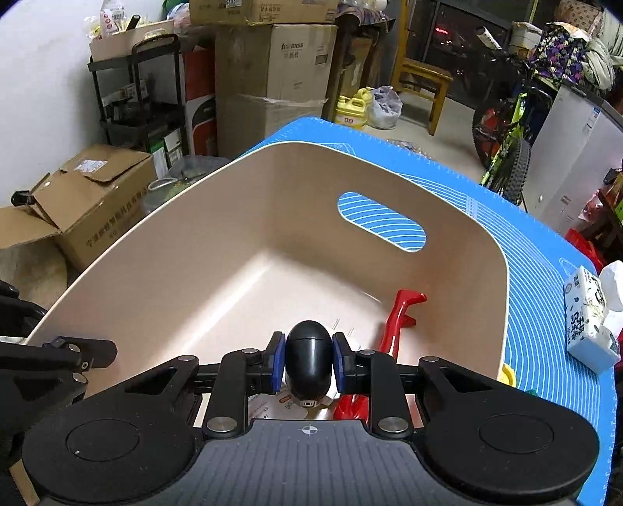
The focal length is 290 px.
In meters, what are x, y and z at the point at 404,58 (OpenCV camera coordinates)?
(0.620, -1.415, 1.452)

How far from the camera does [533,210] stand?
3.974ft

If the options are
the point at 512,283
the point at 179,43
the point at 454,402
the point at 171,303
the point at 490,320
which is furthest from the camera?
the point at 179,43

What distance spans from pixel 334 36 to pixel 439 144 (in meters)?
1.065

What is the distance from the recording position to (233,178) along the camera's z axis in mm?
197

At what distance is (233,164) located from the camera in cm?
19.0

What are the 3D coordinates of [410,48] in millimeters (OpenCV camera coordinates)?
(902, -2037, 1916)

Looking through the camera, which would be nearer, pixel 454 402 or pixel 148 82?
pixel 454 402

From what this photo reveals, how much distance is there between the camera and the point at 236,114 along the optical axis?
0.901 meters

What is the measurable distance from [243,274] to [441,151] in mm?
1700

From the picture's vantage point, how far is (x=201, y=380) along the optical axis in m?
0.085

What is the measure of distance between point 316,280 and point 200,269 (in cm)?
11.4

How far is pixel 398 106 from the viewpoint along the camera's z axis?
1.478m

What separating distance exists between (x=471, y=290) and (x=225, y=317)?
8.03 inches

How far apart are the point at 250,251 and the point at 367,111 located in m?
1.593

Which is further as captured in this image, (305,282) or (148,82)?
(148,82)

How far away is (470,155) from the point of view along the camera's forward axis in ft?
5.225

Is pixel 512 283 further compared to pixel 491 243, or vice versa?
pixel 512 283

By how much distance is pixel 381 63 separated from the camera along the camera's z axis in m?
1.467

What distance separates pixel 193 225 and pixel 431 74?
1890mm

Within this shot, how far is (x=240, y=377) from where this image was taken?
79 mm

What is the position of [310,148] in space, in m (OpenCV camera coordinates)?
(0.000, -0.101, 0.219)

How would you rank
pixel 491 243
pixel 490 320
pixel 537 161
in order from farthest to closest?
pixel 537 161 > pixel 491 243 > pixel 490 320
